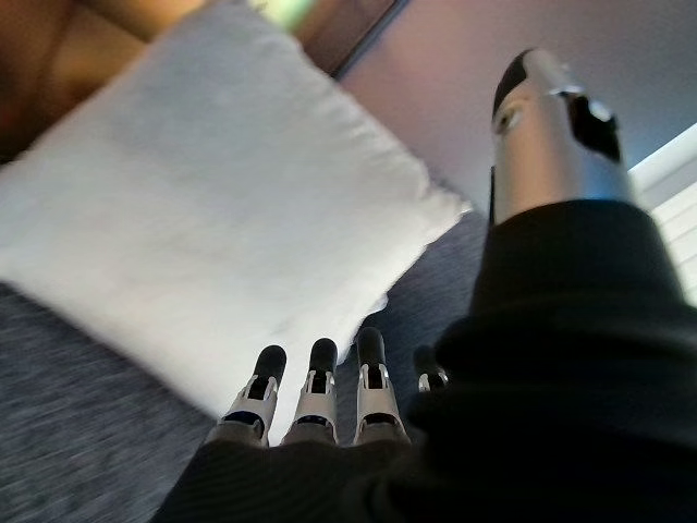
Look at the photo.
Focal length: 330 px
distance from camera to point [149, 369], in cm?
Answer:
Around 33.2cm.
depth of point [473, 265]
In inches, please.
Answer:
24.6in or so.
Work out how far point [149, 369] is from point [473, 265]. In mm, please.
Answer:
I get 539mm.
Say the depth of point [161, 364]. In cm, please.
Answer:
Its depth is about 32.9cm.
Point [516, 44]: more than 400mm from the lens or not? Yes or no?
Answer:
yes
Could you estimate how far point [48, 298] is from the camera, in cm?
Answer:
Roughly 30.0cm.
